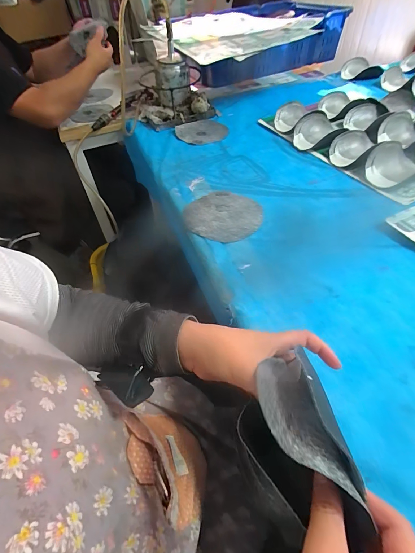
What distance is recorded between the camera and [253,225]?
540 mm

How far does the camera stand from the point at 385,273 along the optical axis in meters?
0.456

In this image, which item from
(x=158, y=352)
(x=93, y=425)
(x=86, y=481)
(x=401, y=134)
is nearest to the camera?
(x=86, y=481)

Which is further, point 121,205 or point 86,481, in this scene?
point 121,205

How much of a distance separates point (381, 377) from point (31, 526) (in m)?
0.361

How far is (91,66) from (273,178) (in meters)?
0.650

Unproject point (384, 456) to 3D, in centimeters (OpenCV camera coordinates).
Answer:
(17.7, 17.7, 31.2)

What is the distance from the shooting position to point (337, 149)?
0.665m

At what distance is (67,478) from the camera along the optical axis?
23.1 cm

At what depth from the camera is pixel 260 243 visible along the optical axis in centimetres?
51.3

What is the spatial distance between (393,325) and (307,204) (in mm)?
277

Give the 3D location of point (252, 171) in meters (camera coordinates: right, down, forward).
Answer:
(0.104, -0.250, 0.657)

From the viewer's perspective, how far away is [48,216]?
3.364 ft

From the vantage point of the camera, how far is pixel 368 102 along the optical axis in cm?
77.6

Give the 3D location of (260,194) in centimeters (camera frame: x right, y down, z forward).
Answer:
(11.0, -18.0, 60.1)

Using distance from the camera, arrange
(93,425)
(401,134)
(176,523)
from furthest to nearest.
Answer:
(401,134) → (176,523) → (93,425)

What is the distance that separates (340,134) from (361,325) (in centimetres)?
49.4

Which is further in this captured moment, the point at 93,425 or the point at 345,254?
the point at 345,254

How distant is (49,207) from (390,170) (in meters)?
1.037

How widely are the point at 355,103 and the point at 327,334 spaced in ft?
2.347

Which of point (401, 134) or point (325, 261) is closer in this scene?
point (325, 261)

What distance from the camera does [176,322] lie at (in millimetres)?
309

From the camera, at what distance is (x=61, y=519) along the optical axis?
0.207 m
